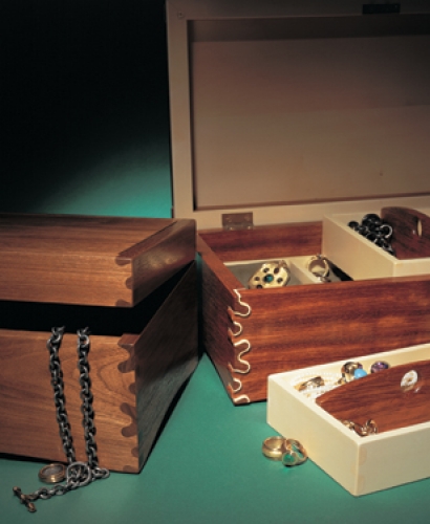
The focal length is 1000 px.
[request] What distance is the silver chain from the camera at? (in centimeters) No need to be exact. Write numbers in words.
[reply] Eighty-six centimetres.
